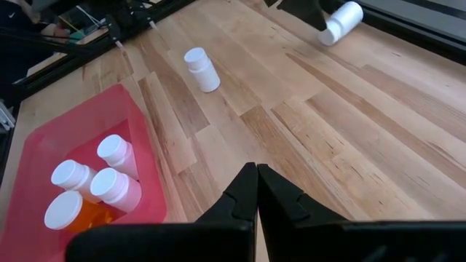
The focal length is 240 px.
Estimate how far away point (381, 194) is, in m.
0.25
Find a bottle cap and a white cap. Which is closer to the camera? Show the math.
Bottle cap: pixel (112, 148), depth ≈ 30.6 cm
White cap: pixel (63, 209), depth ≈ 27.7 cm
Comparison: 27.7 < 30.6
Closer to the camera: white cap
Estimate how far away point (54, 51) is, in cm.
60.1
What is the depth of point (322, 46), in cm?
40.2
